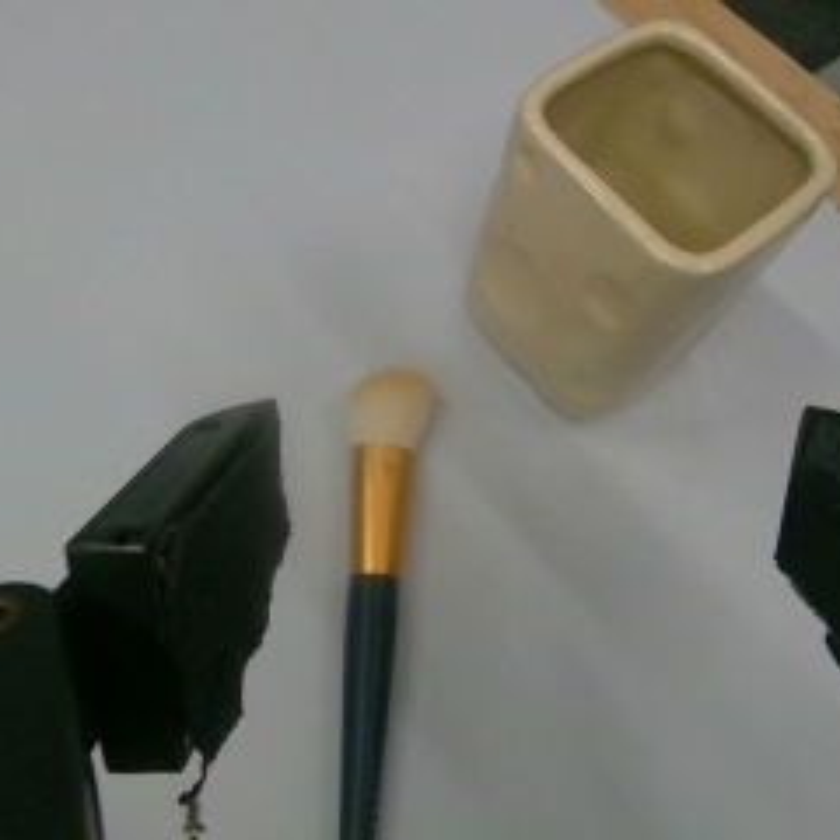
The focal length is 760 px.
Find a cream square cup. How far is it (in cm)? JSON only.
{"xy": [666, 173], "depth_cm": 28.5}
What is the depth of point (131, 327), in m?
0.289
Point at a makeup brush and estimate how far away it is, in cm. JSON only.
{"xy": [393, 397], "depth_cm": 27.2}
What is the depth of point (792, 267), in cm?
35.7
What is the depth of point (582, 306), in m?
0.241
